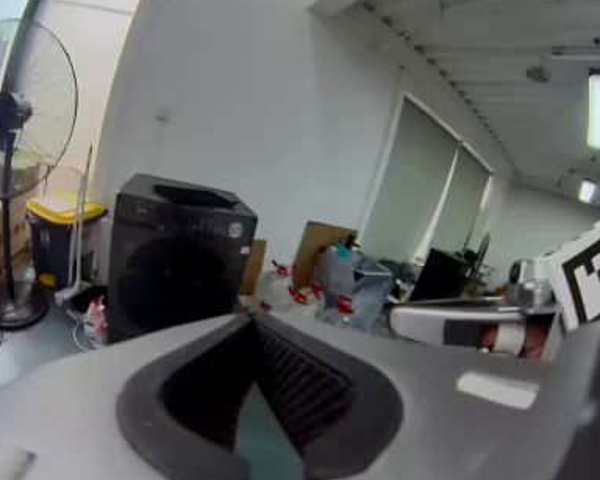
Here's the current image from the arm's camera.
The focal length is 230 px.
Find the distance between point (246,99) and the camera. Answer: 1.40m, roughly.
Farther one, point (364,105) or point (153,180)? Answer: The more distant is point (364,105).
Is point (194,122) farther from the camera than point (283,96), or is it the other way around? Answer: I'd go with point (283,96).
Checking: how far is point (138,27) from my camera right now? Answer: The depth is 0.85m.
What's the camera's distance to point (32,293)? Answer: 0.81m, roughly.
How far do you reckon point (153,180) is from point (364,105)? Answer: The distance is about 1.86m.
